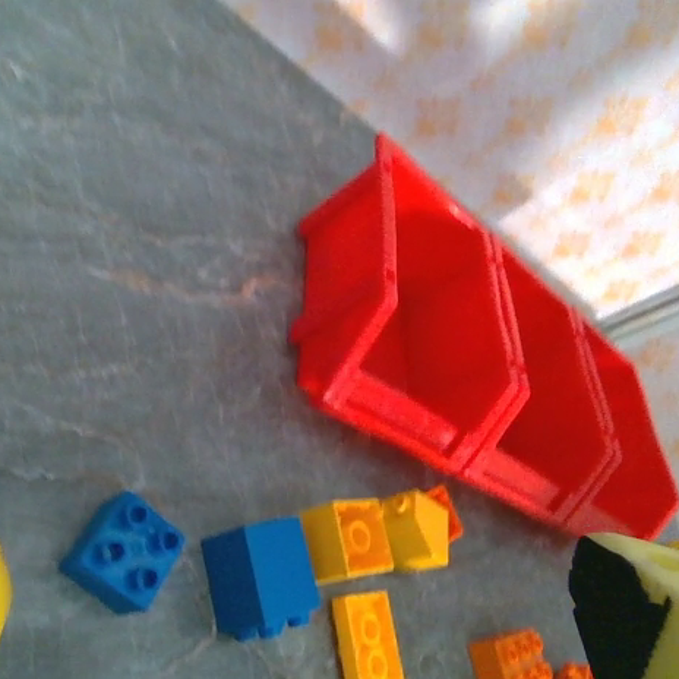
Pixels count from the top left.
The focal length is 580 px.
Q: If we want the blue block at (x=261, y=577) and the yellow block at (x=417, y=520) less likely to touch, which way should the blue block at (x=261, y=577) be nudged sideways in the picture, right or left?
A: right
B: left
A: B
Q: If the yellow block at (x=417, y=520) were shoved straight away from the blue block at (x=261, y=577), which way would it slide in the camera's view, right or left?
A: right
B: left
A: A
